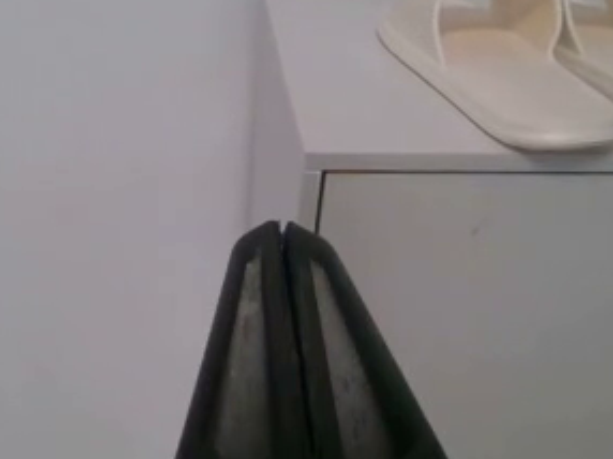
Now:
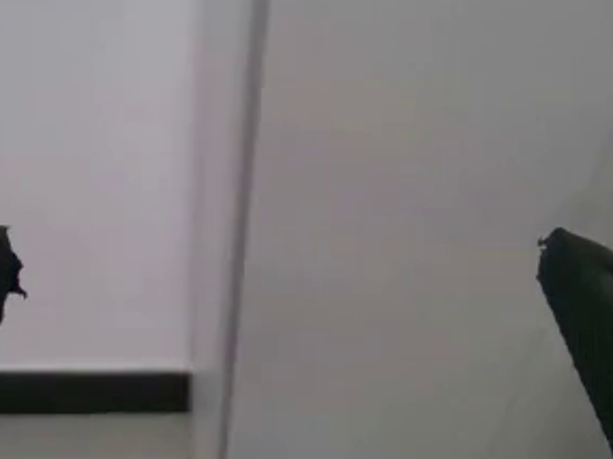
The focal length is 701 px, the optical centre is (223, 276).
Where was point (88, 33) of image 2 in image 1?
[137, 253]
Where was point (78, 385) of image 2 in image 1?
out of view
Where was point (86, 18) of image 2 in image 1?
[135, 242]
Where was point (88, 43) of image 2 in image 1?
[138, 261]
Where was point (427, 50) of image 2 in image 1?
[451, 418]
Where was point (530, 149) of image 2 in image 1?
out of view
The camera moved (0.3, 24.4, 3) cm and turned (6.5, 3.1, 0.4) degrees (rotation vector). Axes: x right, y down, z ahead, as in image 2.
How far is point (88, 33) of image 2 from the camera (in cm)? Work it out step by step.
Match in image 1: (137, 253)
Lens distortion: small
Without the rotation = (137, 253) rotated by (-6.5, -3.1, -0.4) degrees = (98, 334)
Parallax in y = 334 - 33 = 301 px
Pixels from centre = 334 - 276 = 58 px
Depth = (focal length * move down - pixels from centre * move ahead) / parallax = (701 * 24.4 - 58 * 3) / 301 = (17104.4 - 174) / 301 = 16930.4 / 301 = 56.2 cm
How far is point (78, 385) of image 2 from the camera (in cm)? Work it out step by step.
Match in image 1: out of view, so can't triangulate
Depth by eye: about 73.4 cm
